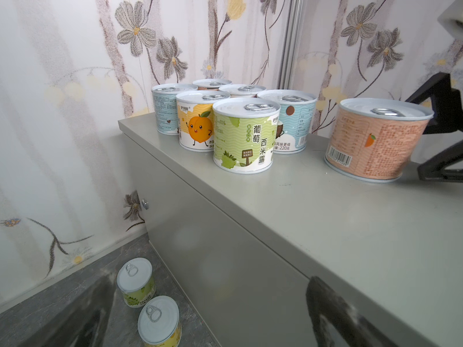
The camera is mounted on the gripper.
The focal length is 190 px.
Input: What's the camera depth reading for the green can located at (246, 117) (centimeters)? Leave out the unit.
Output: 18.7
Input: Which way, and how far, should the hand shift sideways to be centered on the green can located at (246, 117) (centimeters)? Leave out the unit. Use signs: + is right.
Output: 3.8
Input: Is the peach can located at (379, 128) less than 33cm away from the gripper tips or not?
Output: Yes
Input: The green can located at (246, 117) relative to the end effector axis, up/down, as seen from the wrist camera (centimeters)? Leave out the unit. Positive means down.
Output: -4.7
